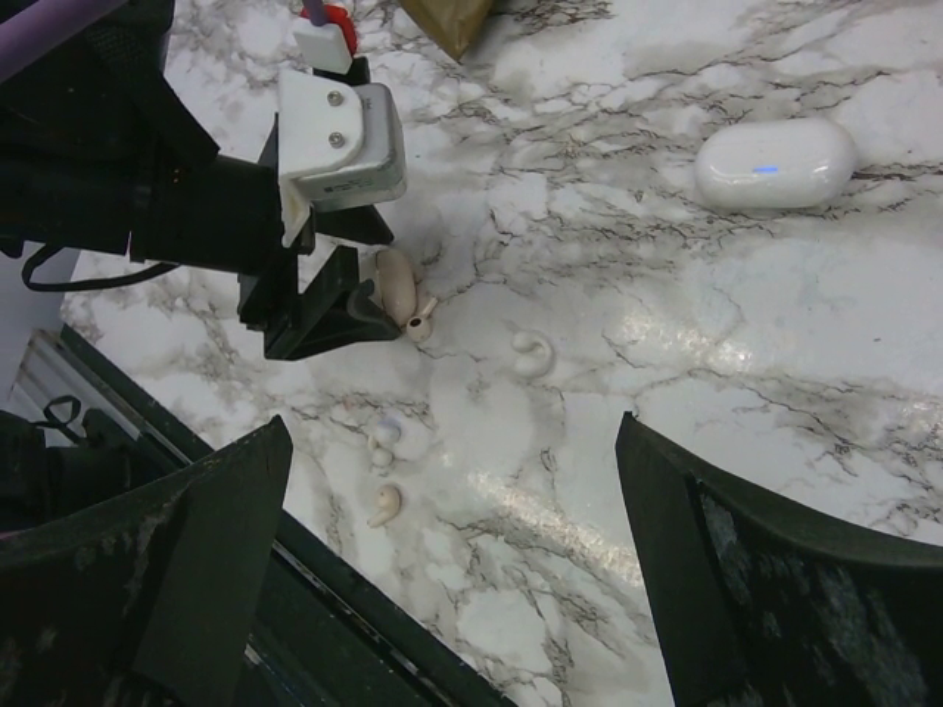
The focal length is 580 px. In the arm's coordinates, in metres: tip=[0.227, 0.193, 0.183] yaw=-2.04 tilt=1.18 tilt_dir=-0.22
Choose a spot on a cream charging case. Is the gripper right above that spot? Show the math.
Cream charging case: at (797, 162)
Spot straight below the gripper: (642, 463)
Offset right in the image ≈ 0.088 m
Offset up in the image ≈ 0.125 m
Image right, in the arm's axes = (cos(yaw), sin(yaw)) = (cos(-2.04), sin(-2.04)) = (-0.452, -0.892)
Image up, in the arm's axes = (-sin(yaw), cos(yaw)) = (0.892, -0.452)
Move = offset right * image right + offset up * image up = 0.088 * (-0.452, -0.892) + 0.125 * (0.892, -0.452) = (0.072, -0.135) m
Goal = tip + move = (0.227, 0.193) + (0.072, -0.135) = (0.299, 0.058) m
Distance to move = sqrt(0.072^2 + (-0.135)^2) = 0.153 m
Lined up (within 0.02 m)? 0.153 >= 0.02, so no
